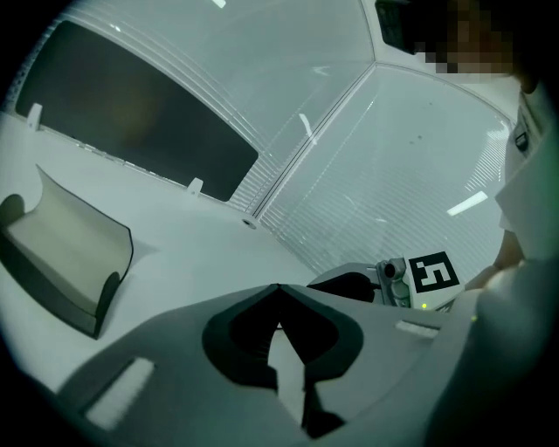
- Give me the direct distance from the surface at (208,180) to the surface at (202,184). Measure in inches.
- approx. 1.0 inches
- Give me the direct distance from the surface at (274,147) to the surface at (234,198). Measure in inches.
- approx. 11.7 inches
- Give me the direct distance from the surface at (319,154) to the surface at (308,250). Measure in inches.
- approx. 19.6 inches
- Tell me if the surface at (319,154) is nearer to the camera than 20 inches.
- no
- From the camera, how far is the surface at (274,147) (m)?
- approx. 0.557 metres
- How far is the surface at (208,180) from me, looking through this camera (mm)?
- approx. 416 millimetres
